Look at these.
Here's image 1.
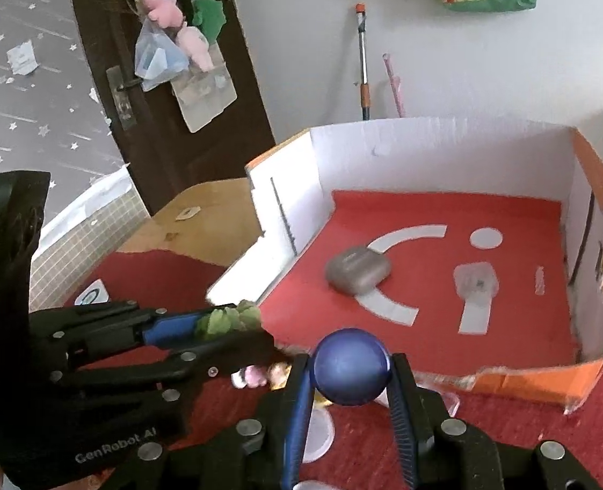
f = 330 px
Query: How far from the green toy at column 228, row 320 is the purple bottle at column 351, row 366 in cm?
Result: 8.6 cm
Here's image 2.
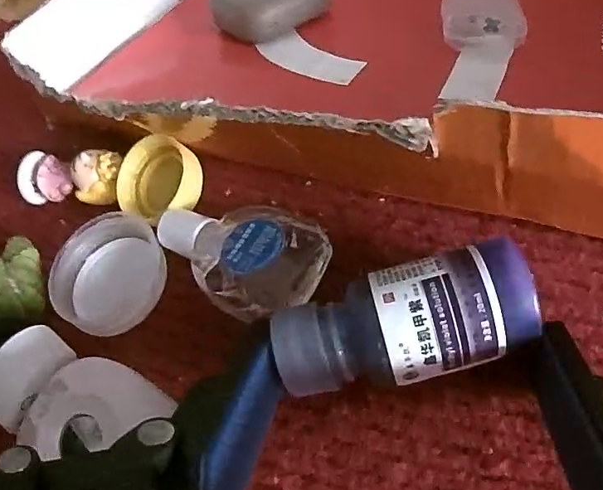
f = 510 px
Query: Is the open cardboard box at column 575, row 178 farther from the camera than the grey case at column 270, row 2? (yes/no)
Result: no
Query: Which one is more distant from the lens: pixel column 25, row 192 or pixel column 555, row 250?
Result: pixel column 25, row 192
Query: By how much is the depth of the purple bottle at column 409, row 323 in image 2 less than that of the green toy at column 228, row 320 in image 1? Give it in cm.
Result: 6.8 cm
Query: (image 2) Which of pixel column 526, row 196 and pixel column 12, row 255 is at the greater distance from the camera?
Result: pixel column 12, row 255
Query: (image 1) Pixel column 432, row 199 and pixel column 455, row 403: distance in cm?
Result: 22.0 cm
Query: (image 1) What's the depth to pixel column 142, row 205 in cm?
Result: 112.8 cm
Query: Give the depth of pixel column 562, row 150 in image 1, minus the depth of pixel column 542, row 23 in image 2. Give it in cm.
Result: 3.3 cm
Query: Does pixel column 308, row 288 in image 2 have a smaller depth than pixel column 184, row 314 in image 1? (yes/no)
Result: yes
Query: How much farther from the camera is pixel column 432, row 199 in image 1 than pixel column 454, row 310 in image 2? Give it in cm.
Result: 22.9 cm
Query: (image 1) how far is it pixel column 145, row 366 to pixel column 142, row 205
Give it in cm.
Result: 115.7 cm
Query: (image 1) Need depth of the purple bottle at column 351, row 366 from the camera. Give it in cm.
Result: 10.2 cm
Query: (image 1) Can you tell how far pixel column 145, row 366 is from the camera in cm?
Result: 11.9 cm
